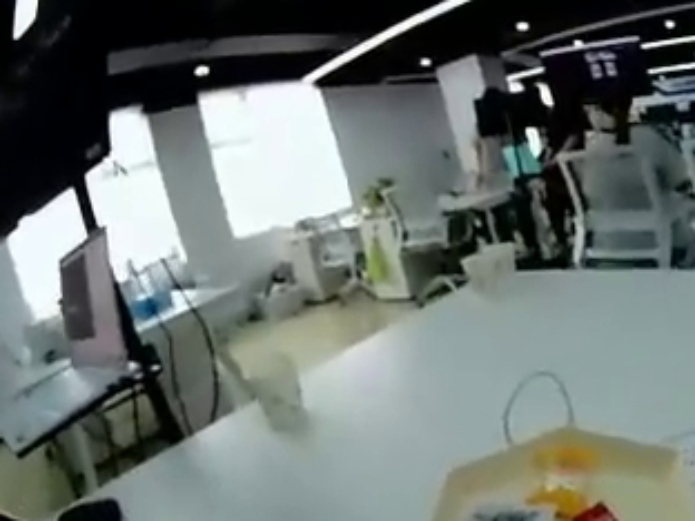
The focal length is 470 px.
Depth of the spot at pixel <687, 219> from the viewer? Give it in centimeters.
163 centimeters.
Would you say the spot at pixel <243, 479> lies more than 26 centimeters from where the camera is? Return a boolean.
True
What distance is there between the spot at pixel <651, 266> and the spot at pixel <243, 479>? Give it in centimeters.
184 centimeters.
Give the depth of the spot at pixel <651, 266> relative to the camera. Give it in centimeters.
168 centimeters.
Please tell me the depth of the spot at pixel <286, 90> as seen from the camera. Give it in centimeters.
551 centimeters.
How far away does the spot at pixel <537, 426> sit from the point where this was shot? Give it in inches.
17 inches.
